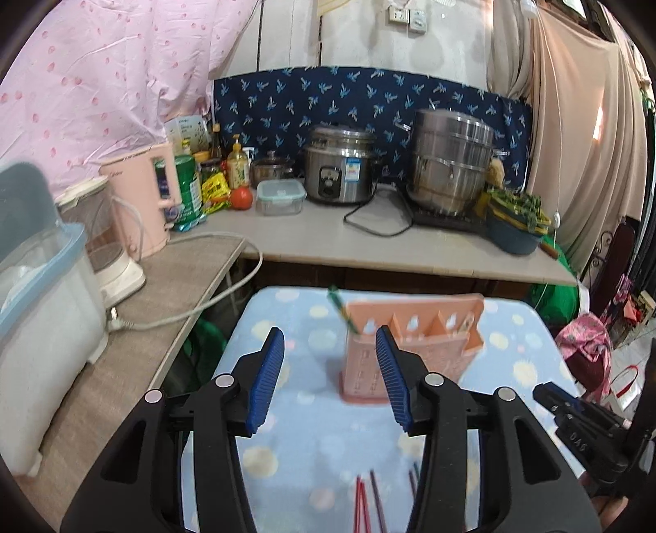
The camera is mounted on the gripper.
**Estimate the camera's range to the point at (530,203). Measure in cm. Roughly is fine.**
Approximately 54cm.

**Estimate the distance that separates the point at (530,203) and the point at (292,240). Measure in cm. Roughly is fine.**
Roughly 68cm.

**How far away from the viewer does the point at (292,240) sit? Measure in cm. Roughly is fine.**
62cm or so.

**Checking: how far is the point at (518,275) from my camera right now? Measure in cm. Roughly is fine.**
Roughly 55cm.

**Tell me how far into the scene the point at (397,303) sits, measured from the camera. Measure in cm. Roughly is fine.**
Looks like 29cm.

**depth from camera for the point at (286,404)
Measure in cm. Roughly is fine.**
The depth is 31cm.

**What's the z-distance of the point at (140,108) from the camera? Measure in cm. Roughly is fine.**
Looks like 49cm.

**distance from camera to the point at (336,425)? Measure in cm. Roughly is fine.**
Somewhere near 29cm.

